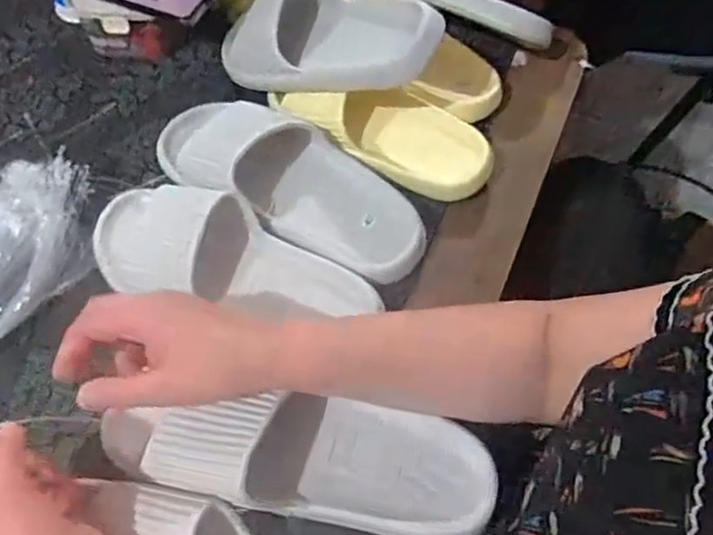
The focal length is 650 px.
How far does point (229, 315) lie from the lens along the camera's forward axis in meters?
0.430

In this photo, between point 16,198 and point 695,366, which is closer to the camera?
point 695,366

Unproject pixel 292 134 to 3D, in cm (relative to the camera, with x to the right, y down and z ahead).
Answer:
(-5.6, -11.6, 56.9)

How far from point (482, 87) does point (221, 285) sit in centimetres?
31.0

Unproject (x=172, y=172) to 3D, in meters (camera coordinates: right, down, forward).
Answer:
(-0.175, -0.090, 0.618)

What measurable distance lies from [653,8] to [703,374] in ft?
2.571

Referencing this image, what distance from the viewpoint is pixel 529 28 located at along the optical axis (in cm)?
62.6

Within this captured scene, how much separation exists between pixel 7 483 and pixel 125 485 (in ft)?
0.285

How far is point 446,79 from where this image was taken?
63.0cm

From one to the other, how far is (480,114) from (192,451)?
39.8 cm

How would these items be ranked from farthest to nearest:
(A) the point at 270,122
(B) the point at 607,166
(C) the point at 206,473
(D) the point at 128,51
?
(B) the point at 607,166, (D) the point at 128,51, (A) the point at 270,122, (C) the point at 206,473

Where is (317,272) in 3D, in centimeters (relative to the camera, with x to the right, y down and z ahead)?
(-3.1, 0.4, 53.3)

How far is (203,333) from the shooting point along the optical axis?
0.408m

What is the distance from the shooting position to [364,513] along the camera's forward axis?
1.451 ft

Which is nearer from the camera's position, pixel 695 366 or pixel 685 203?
pixel 695 366

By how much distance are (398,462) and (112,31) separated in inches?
20.16

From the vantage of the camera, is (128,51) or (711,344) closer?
(711,344)

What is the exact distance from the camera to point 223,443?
430 mm

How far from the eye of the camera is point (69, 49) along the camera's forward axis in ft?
2.378

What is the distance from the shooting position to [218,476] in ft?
1.379

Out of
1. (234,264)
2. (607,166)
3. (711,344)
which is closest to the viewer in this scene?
(711,344)

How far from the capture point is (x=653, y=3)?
90.2 centimetres

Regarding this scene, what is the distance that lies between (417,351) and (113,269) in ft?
0.875
